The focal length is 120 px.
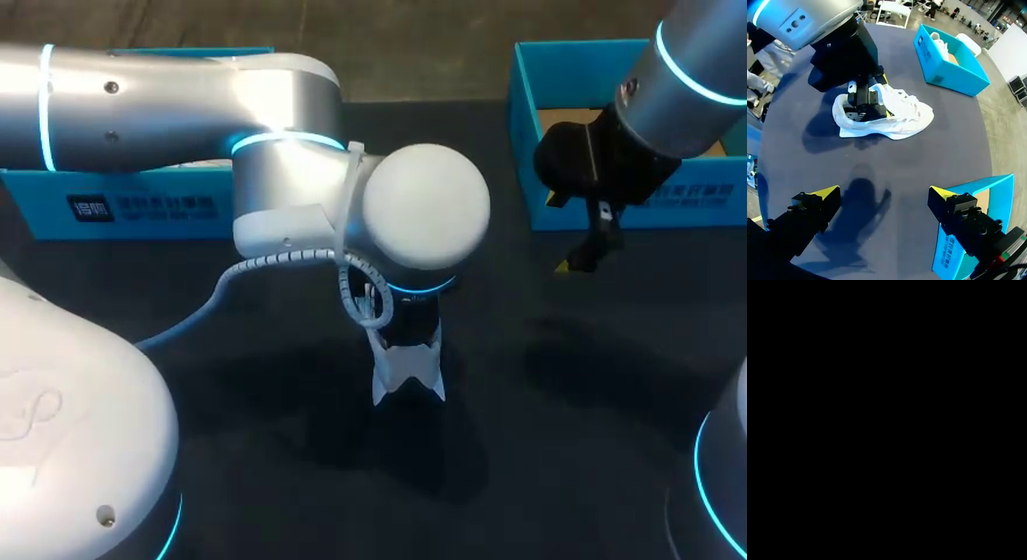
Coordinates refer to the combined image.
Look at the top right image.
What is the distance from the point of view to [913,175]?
342 millimetres

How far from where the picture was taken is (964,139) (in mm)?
415

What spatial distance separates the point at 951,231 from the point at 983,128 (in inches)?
23.40

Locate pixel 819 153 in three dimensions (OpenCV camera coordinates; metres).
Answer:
(-0.191, 0.036, 0.310)

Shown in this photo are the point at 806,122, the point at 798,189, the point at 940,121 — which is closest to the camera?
the point at 798,189

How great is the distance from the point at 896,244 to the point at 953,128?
0.451 m

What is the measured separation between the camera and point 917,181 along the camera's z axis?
1.115 feet

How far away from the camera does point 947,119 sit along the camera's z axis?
1.382 feet

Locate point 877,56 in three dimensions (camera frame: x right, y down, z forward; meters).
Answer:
(-0.014, -0.121, 0.149)

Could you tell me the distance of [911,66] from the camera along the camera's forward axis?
0.466 meters

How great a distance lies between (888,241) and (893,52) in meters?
0.747

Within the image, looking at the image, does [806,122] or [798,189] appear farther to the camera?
[806,122]

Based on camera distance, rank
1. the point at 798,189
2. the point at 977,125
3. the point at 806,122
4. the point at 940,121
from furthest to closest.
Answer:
the point at 977,125
the point at 940,121
the point at 806,122
the point at 798,189

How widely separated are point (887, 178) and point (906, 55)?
550mm

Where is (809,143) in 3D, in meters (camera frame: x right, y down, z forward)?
(-0.229, 0.008, 0.310)

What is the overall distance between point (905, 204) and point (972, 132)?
0.403 m

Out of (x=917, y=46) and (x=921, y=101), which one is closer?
(x=921, y=101)

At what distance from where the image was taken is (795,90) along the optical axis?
34.4 cm

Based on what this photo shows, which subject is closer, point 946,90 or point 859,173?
point 859,173

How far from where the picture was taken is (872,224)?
0.930 feet

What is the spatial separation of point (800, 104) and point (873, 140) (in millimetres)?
290

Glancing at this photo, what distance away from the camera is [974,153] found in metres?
0.409

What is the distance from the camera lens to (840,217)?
272mm
